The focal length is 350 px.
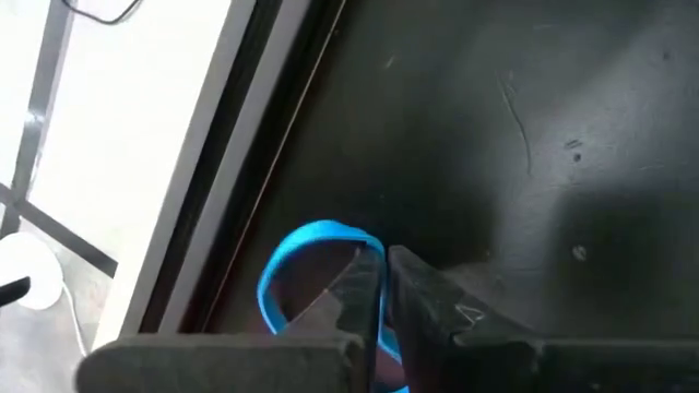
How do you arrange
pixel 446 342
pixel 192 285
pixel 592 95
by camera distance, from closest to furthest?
pixel 446 342 → pixel 592 95 → pixel 192 285

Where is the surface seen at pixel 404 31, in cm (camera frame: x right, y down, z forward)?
(1.3, -4.3, 8.9)

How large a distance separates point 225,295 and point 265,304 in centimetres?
2.0

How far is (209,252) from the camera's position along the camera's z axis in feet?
0.327

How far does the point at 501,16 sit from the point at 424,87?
0.024 metres

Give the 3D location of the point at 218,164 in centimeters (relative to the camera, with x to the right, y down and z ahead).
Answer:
(-3.4, -0.9, 9.1)

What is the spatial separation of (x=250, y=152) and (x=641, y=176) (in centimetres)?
9.6

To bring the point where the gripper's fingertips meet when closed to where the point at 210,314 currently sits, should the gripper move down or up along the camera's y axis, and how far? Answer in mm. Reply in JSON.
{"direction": "down", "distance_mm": 21}

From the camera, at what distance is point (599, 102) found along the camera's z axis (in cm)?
8.3

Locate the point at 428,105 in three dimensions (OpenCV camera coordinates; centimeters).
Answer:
(2.0, -2.5, 9.2)

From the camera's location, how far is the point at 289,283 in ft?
0.373

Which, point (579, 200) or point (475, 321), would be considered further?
point (579, 200)

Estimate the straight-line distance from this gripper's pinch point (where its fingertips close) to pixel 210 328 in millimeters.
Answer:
67

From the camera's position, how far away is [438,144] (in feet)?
0.306

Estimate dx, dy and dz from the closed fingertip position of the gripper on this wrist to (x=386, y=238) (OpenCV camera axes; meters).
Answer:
(0.000, -0.008, -0.007)

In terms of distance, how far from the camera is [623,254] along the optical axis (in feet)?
0.290

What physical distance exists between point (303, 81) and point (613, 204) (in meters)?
0.085

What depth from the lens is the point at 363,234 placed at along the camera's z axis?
0.333ft

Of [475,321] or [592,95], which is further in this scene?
[592,95]

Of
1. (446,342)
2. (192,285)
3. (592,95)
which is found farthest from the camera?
(192,285)

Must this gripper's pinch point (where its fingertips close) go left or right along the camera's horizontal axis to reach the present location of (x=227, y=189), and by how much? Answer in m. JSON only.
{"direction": "left", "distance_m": 0.043}

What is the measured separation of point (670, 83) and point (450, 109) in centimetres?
4.8

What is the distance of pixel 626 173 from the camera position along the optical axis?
84mm

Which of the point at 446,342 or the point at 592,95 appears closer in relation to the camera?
the point at 446,342

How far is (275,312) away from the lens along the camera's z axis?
11.3 centimetres

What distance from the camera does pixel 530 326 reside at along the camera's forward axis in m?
0.099

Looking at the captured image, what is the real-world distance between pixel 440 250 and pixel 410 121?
0.037m
